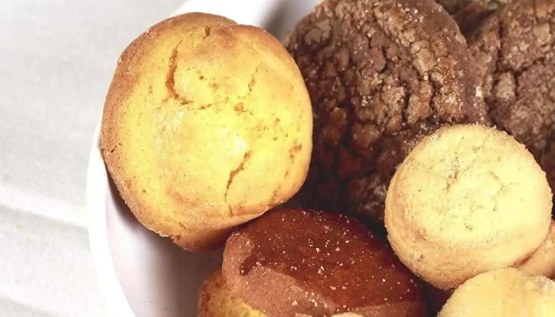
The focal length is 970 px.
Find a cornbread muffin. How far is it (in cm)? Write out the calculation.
Location: (205, 127)
Endpoints: (188, 248), (221, 18)
Size in the image = sqrt((221 - 188)^2 + (248 - 18)^2) = 232 px
True size: about 7.3 cm
Distance = focal length * true size / size in the image = 970 * 7.3 / 232 = 30.5 cm
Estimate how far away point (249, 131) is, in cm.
30.0
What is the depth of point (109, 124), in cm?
31.3
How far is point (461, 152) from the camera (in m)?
0.286
